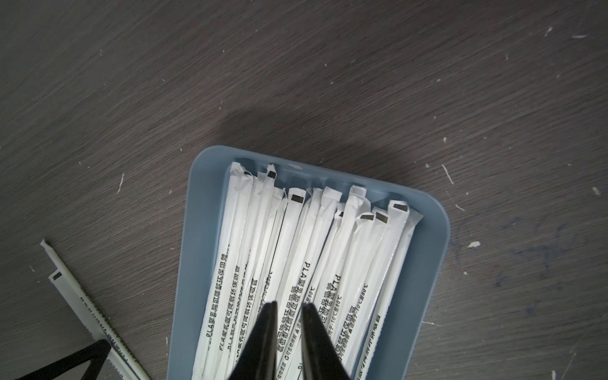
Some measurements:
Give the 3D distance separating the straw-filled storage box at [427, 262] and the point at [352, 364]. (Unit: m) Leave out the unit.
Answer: 0.111
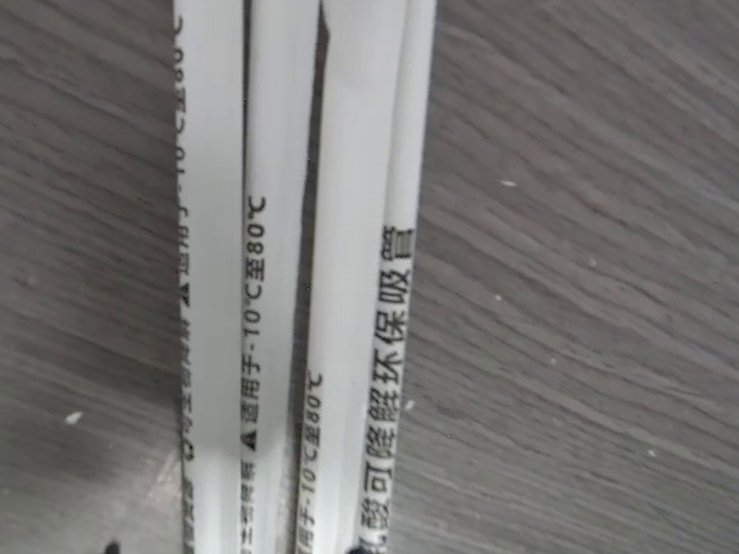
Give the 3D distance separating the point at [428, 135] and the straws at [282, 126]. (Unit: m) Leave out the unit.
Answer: 0.029
